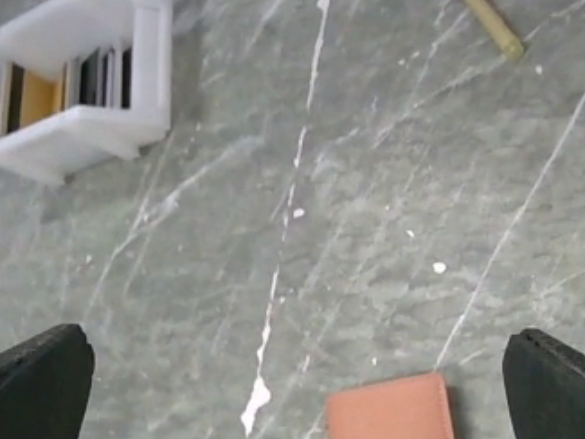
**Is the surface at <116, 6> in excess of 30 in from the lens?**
No

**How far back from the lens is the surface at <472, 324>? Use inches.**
About 15.6 in

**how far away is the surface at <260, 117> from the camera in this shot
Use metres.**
About 0.529 m

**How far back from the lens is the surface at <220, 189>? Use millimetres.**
About 531 mm

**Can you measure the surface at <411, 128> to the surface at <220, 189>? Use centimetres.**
About 15.5 cm

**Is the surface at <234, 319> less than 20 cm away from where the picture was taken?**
No

